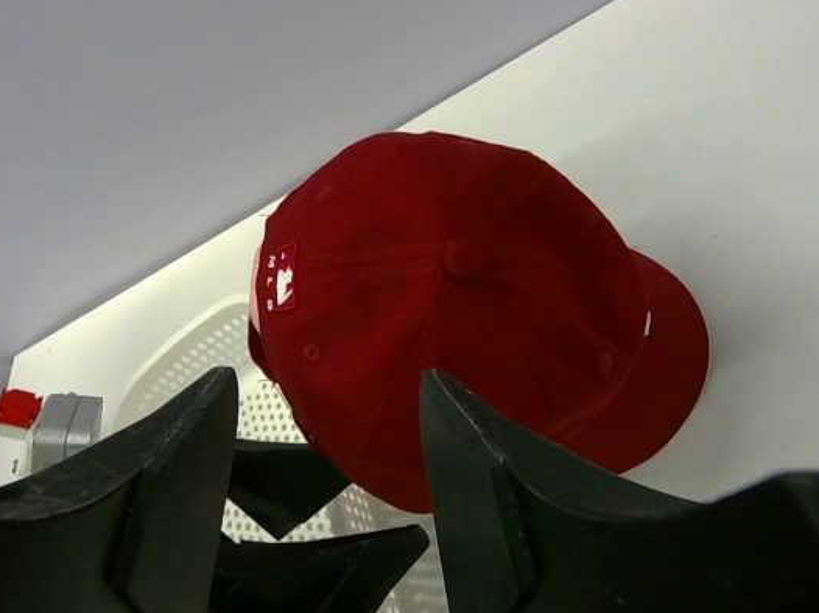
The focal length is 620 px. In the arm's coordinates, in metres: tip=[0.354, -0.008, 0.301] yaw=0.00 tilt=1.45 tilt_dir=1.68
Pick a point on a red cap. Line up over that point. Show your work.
Red cap: pixel (456, 310)
Where the gripper would land: (652, 533)
Gap right in the picture ≈ -0.003 m
Gap up in the picture ≈ 0.055 m
Picture right, in the arm's axes = (cos(yaw), sin(yaw)) = (cos(0.00), sin(0.00)) = (1.000, 0.000)
Picture up, in the arm's axes = (-sin(yaw), cos(yaw)) = (0.000, 1.000)
Move = gap right × picture right + gap up × picture up = -0.003 × (1.000, 0.000) + 0.055 × (0.000, 1.000) = (-0.003, 0.055) m
New position = tip + move = (0.354, -0.008) + (-0.003, 0.055) = (0.351, 0.047) m
Distance to move = √((-0.003)² + 0.055²) = 0.055 m
Lined up already (within 0.02 m)? 0.055 ≥ 0.02, so no
